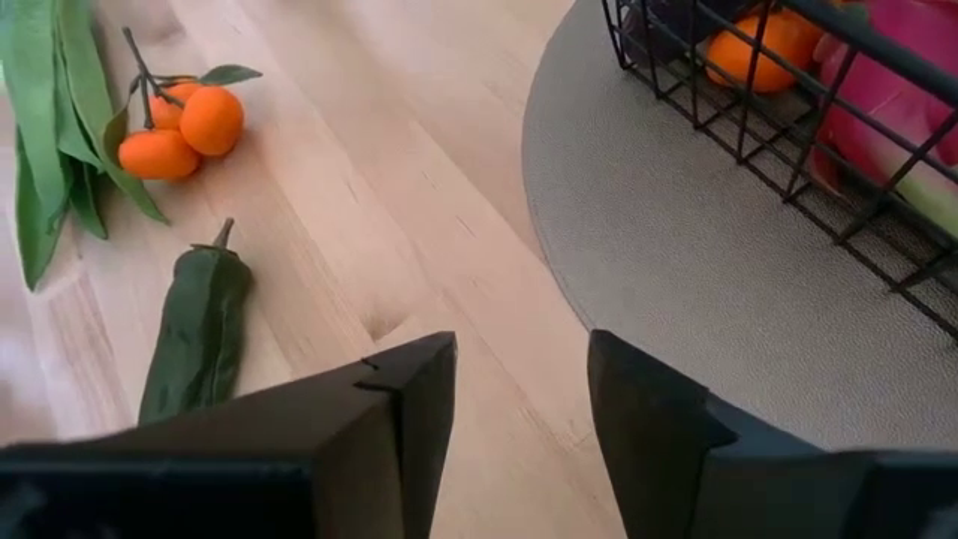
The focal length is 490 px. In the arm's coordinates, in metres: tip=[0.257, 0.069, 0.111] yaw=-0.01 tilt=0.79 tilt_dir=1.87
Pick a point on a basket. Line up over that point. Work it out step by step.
Basket: pixel (764, 126)
Where the gripper would land: (583, 413)
Error right in the image ~ 0.103 m
Error up in the image ~ 0.141 m
Image right, in the arm's axes = (cos(yaw), sin(yaw)) = (cos(-0.01), sin(-0.01)) = (1.000, -0.010)
Image up, in the arm's axes = (-sin(yaw), cos(yaw)) = (0.010, 1.000)
Move = error right * image right + error up * image up = 0.103 * (1.000, -0.010) + 0.141 * (0.010, 1.000) = (0.104, 0.140) m
New position = tip + move = (0.257, 0.069) + (0.104, 0.140) = (0.361, 0.209) m
Length of the move = sqrt(0.104**2 + 0.140**2) = 0.174 m
Already lined up (within 0.02 m)? 0.174 >= 0.02, so no
